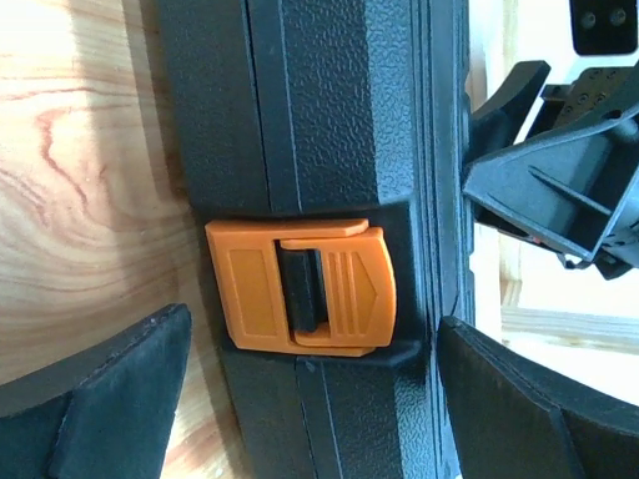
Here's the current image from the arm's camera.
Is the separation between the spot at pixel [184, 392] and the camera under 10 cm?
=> no
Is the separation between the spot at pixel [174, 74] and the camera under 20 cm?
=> yes
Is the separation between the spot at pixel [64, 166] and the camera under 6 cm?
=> no
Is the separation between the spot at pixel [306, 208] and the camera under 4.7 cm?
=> no
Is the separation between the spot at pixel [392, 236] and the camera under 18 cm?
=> yes
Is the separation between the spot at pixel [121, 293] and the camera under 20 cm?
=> yes
